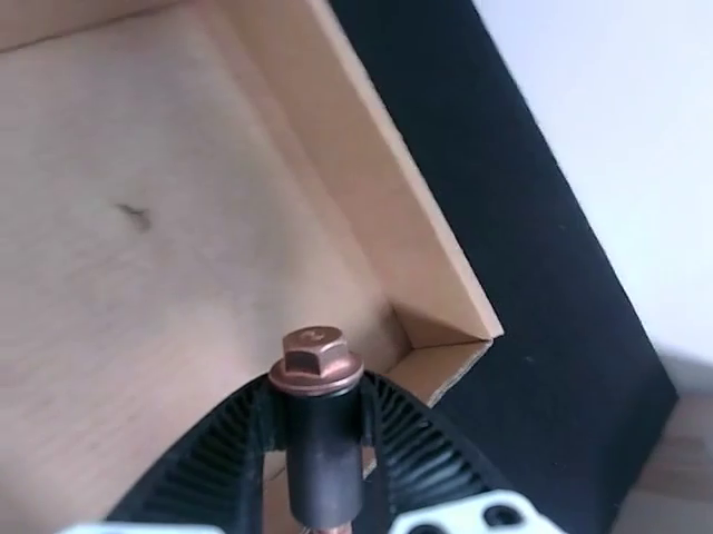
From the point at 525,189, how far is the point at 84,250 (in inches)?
8.43

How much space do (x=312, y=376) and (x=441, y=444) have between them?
0.03 m

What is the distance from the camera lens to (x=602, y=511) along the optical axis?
275mm

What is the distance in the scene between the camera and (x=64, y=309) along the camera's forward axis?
15.7 cm

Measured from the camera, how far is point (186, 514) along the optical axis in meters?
0.08

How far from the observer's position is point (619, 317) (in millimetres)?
299

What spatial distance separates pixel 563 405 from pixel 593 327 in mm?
49

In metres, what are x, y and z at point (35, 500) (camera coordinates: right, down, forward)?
(-0.093, 0.071, 0.148)

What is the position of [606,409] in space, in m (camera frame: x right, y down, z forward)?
(0.143, 0.084, 0.285)

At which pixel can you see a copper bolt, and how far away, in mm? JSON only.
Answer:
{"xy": [321, 358], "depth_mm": 102}

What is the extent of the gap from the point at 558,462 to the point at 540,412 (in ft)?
0.10

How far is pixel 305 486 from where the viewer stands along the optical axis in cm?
11.2

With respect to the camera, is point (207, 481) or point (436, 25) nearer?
point (207, 481)

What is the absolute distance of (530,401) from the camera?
0.26m

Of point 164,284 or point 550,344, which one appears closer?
point 164,284

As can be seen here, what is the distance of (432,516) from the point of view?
76 millimetres

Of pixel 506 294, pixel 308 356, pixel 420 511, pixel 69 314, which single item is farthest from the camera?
pixel 506 294

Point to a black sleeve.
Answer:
(323, 456)

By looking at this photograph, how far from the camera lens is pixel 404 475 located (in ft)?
0.28
